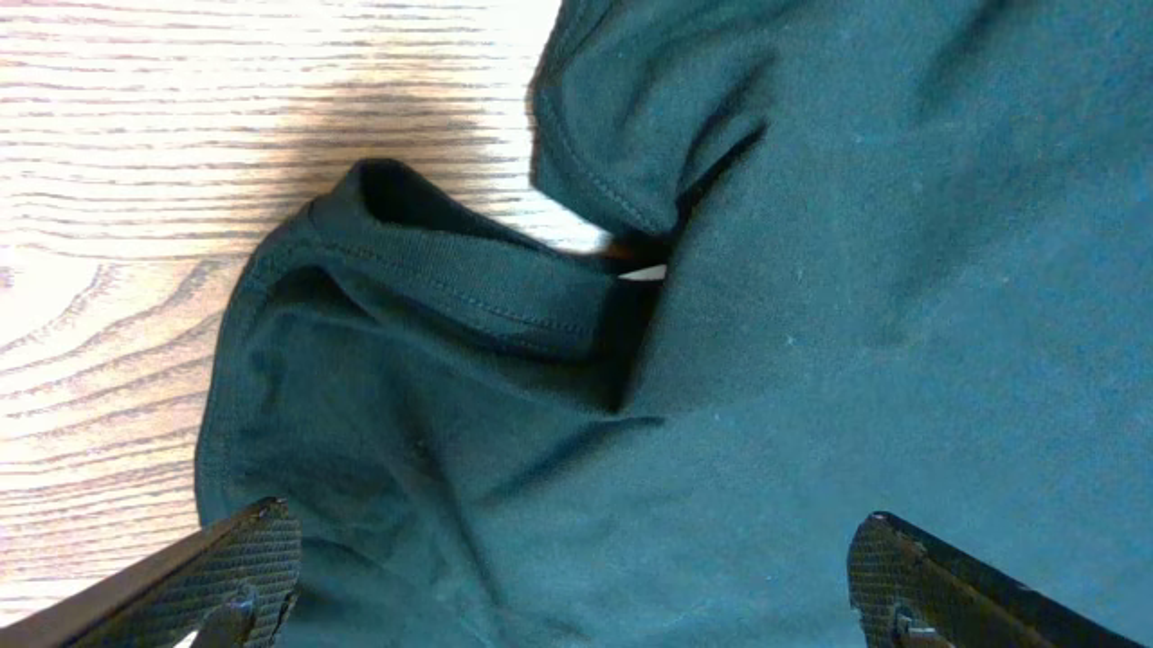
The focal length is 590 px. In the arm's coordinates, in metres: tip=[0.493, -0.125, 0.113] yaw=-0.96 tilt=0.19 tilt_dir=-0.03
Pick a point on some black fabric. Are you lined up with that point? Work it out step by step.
Black fabric: at (582, 452)
Spot straight below the gripper: (542, 335)
Gap right in the picture ≈ 0.016 m
Gap up in the picture ≈ -0.054 m
Picture right, in the arm's axes = (cos(yaw), sin(yaw)) = (cos(-0.96), sin(-0.96)) = (0.574, -0.819)
Picture up, in the arm's axes = (-sin(yaw), cos(yaw)) = (0.819, 0.574)
Move = gap right × picture right + gap up × picture up = 0.016 × (0.574, -0.819) + (-0.054) × (0.819, 0.574) = (-0.035, -0.044) m
New position = tip + move = (0.493, -0.125) + (-0.035, -0.044) = (0.458, -0.169) m
Distance to move = √((-0.035)² + (-0.044)²) = 0.056 m
Lined up (within 0.02 m)? 0.056 ≥ 0.02, so no
